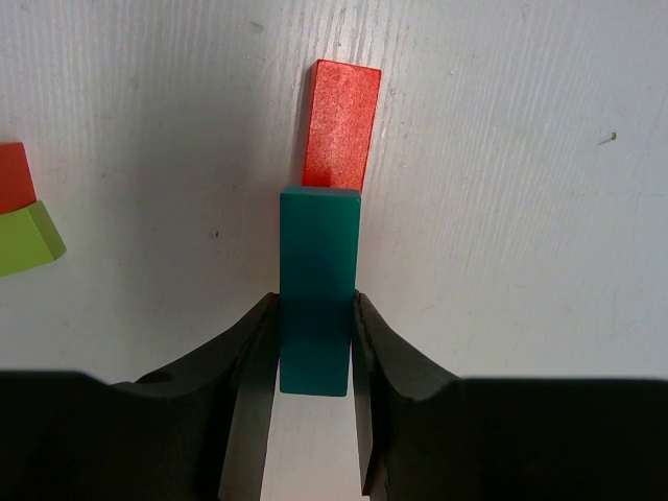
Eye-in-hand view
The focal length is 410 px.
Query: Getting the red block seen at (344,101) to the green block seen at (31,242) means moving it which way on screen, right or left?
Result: Left
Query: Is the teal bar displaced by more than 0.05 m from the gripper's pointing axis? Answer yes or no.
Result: No
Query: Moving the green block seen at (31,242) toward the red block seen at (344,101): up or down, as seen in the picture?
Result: Up
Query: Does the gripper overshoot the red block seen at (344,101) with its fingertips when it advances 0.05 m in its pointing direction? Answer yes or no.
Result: No
